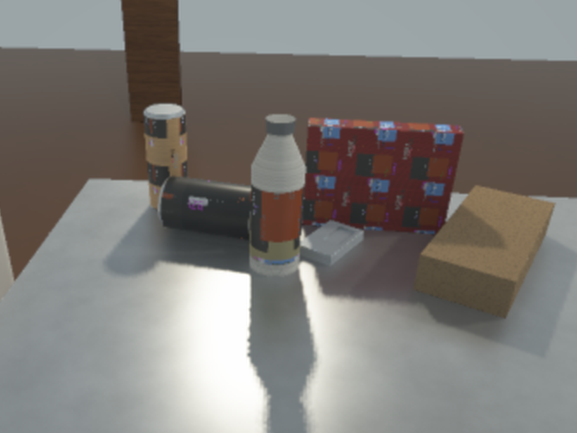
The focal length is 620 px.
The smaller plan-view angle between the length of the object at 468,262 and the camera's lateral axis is 61°.
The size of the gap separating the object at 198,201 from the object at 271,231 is 0.5 inches.
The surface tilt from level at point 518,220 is 0°.
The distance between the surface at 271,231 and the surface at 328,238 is 4.6 inches.
